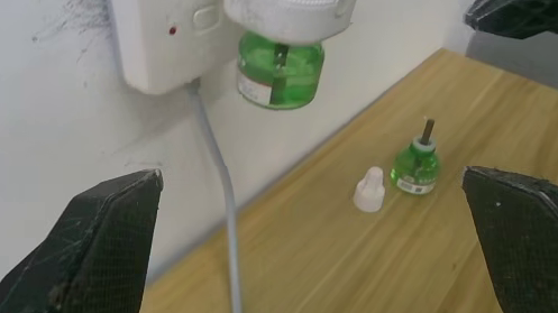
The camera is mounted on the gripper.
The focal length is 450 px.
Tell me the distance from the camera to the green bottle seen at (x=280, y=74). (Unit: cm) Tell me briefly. Roughly 19.5cm from the viewpoint.
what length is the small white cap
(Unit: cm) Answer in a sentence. That's around 3.8cm.
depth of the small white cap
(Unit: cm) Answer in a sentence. The camera is 38.1cm from the small white cap.
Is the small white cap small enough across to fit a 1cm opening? no
